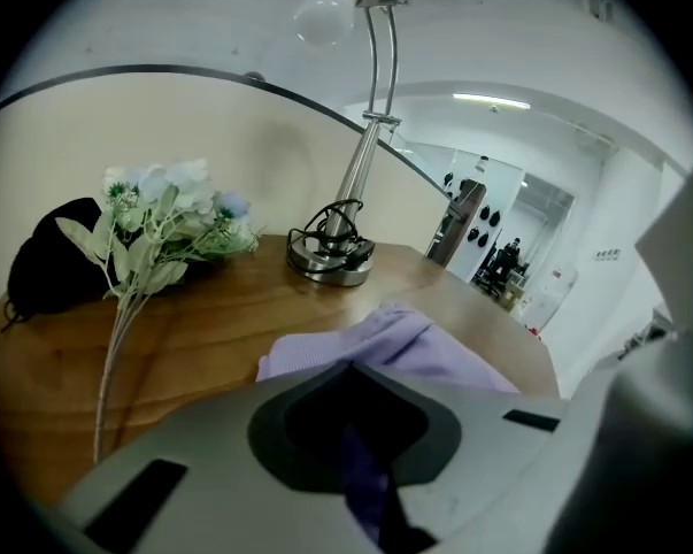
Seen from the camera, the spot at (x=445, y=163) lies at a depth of 275 cm.
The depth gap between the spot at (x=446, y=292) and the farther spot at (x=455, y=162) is 222 cm.
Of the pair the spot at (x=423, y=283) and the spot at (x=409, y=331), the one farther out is the spot at (x=423, y=283).
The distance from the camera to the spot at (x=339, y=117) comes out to 27 cm.
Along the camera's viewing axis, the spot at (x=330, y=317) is 19 cm out.
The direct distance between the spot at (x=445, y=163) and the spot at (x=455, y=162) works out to 21 cm.
